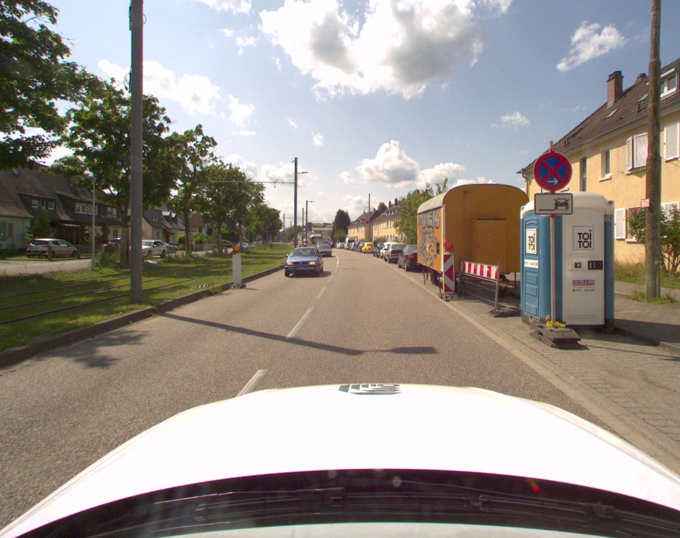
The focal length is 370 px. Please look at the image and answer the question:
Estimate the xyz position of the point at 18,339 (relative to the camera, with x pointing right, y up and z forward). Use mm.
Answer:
(-4858, -1036, 6113)

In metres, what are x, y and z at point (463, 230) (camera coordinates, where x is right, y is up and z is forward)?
(3.41, 1.06, 10.01)

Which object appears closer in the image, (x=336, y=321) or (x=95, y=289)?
(x=336, y=321)

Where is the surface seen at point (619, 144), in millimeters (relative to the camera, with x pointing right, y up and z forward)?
(12502, 5480, 15567)

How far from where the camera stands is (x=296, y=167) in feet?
123

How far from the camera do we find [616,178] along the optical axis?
15831mm

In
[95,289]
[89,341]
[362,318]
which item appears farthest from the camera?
[95,289]

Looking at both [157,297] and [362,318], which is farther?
[157,297]

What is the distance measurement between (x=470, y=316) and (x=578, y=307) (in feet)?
6.63

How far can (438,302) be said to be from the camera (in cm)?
948

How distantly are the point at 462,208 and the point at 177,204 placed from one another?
29.6 meters

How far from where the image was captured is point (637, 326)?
230 inches

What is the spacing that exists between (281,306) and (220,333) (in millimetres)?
2859

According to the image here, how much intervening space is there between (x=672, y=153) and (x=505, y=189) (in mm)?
8491

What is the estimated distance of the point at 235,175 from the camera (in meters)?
42.5

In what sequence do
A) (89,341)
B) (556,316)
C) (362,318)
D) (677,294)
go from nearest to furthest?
(556,316) → (89,341) → (362,318) → (677,294)

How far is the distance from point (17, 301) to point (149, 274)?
26.6 feet

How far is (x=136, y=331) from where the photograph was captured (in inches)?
279

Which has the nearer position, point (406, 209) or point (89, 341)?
point (89, 341)

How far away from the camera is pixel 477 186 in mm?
9944

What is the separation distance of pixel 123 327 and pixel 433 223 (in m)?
8.22

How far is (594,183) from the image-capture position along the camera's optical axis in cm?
1744

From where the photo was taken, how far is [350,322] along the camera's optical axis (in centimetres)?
730
